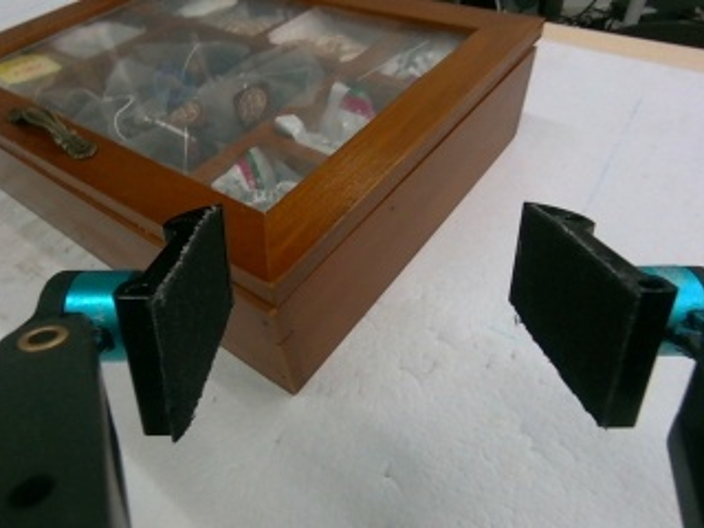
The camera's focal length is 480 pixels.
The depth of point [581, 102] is 29.2 cm.
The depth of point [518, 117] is 26.0 cm.
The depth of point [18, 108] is 19.5 cm.
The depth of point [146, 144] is 19.3 cm.
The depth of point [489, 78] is 20.2 cm.
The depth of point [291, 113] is 20.2 cm.
